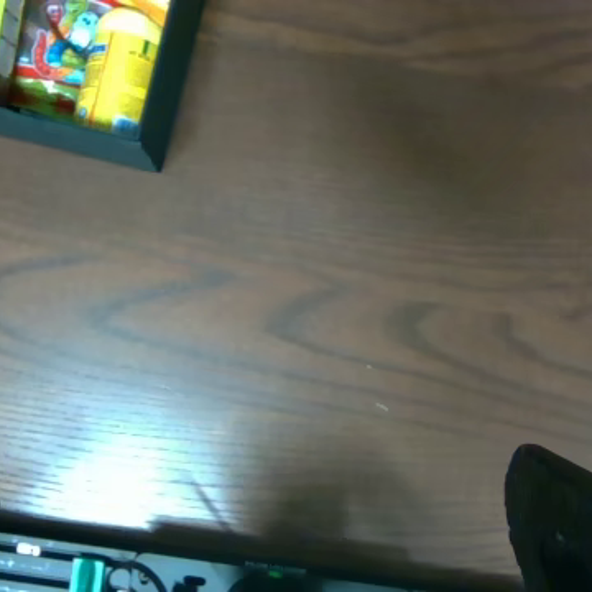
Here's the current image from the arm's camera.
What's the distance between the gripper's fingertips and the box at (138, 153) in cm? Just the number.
31.3

